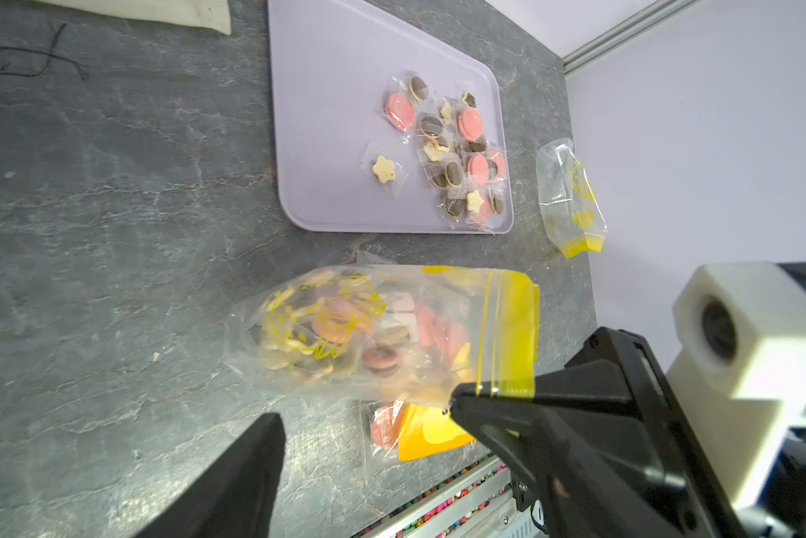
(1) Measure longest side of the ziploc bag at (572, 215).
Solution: 18.4 cm
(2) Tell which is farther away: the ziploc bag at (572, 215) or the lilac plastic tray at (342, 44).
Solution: the ziploc bag
